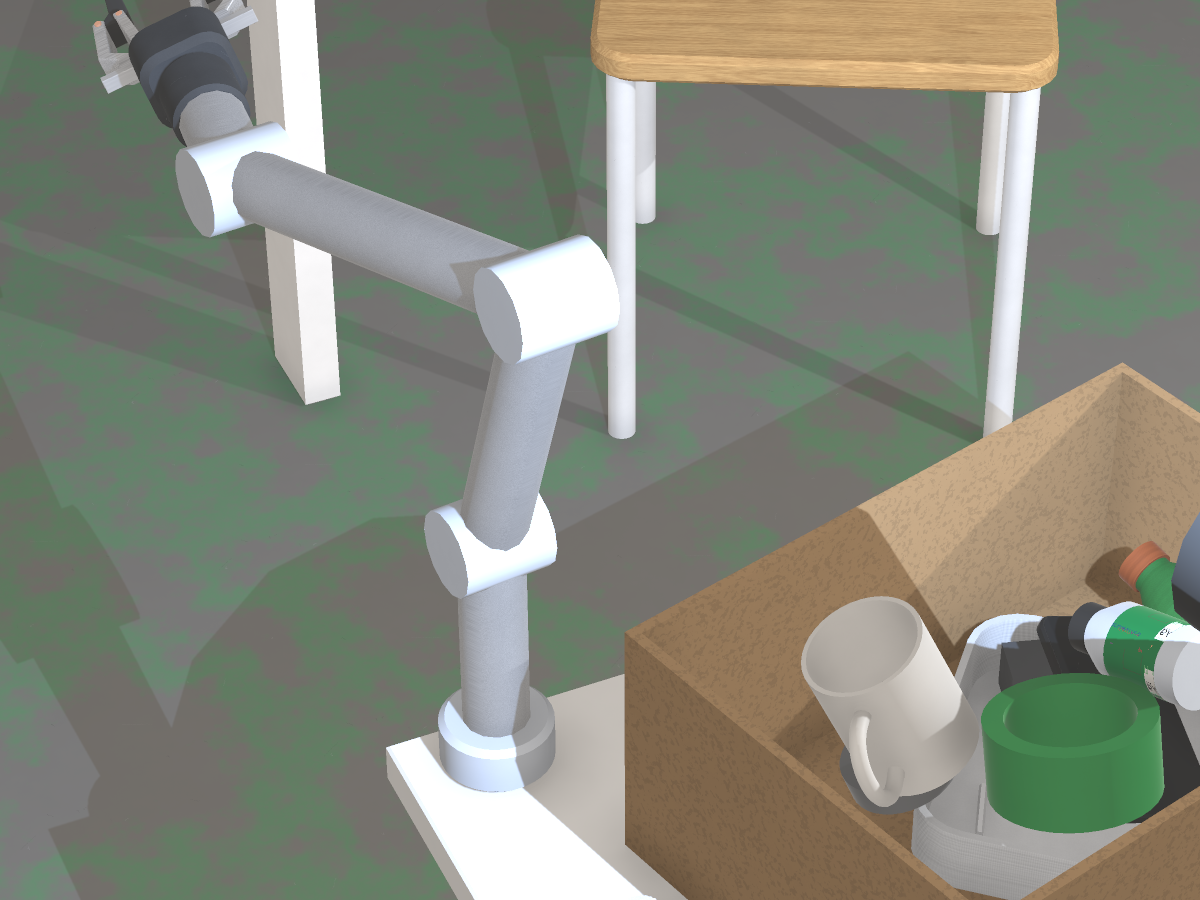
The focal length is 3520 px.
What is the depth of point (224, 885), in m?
3.092
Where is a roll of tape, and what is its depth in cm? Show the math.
Location: (1073, 752)
Edge pixels: (984, 758), (1161, 747)
Apparent size = √((1161 − 984)² + (758 − 747)²) = 177 px
Actual size ≈ 9.9 cm
Depth = focal length × actual size ÷ apparent size = 3520 × 9.9 ÷ 177 = 196.9 cm
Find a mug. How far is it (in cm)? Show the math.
Location: (890, 698)
Edge pixels: (843, 606), (936, 787)
Apparent size = √((936 − 843)² + (787 − 606)²) = 203 px
Actual size ≈ 11.8 cm
Depth = focal length × actual size ÷ apparent size = 3520 × 11.8 ÷ 203 = 204.6 cm
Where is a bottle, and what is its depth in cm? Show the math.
Location: (1141, 649)
Edge pixels: (1129, 680), (1156, 610)
Apparent size = √((1156 − 1129)² + (680 − 610)²) = 75 px
Actual size ≈ 4.3 cm
Depth = focal length × actual size ÷ apparent size = 3520 × 4.3 ÷ 75 = 201.8 cm
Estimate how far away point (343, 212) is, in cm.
198.0
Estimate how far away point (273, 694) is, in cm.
328.4
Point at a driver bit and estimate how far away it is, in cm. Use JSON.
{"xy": [981, 809], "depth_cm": 211.6}
